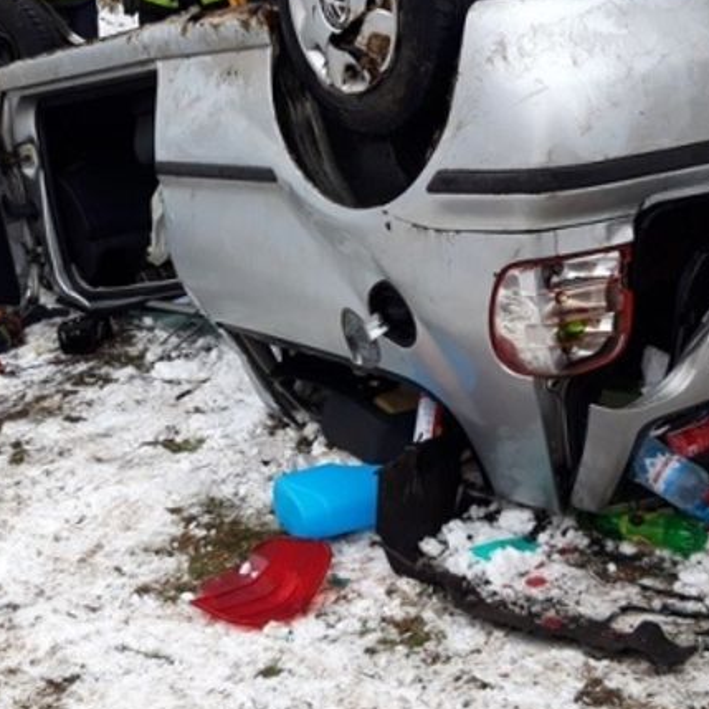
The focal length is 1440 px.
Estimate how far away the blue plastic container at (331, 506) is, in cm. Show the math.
Edges: (271, 501), (377, 501)
Real span ≈ 23.3 cm
Span in the image = 377 - 271 = 106 px
Distance from the camera = focal length · real span / span in the image = 1440 · 23.3 / 106 = 316.5 cm
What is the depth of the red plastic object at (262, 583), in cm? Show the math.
Edges: (215, 621), (325, 542)
Real span ≈ 27.9 cm
Span in the image = √((325 - 215)² + (621 - 542)²) = 135 px
Distance from the camera = focal length · real span / span in the image = 1440 · 27.9 / 135 = 297.6 cm
